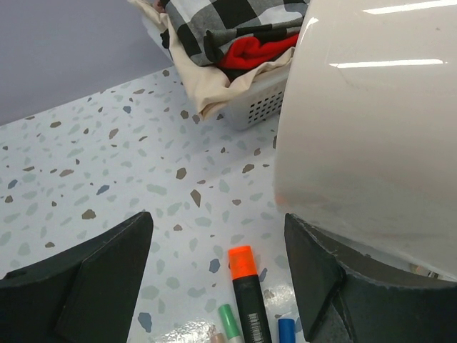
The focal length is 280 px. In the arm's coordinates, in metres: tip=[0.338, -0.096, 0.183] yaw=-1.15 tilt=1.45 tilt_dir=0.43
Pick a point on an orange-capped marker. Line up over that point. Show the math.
Orange-capped marker: pixel (249, 293)
Where the gripper would land: (244, 287)
Gap right in the picture ≈ 0.006 m
Gap up in the picture ≈ -0.005 m
Picture right, in the arm's axes = (cos(yaw), sin(yaw)) = (cos(-1.15), sin(-1.15)) = (0.408, -0.913)
Picture up, in the arm's axes = (-sin(yaw), cos(yaw)) = (0.913, 0.408)
Move = gap right × picture right + gap up × picture up = 0.006 × (0.408, -0.913) + (-0.005) × (0.913, 0.408) = (-0.002, -0.008) m
New position = tip + move = (0.338, -0.096) + (-0.002, -0.008) = (0.336, -0.104) m
Distance to move = √((-0.002)² + (-0.008)²) = 0.008 m
Lined up to begin with (within 0.02 m)? 0.008 < 0.02, so yes
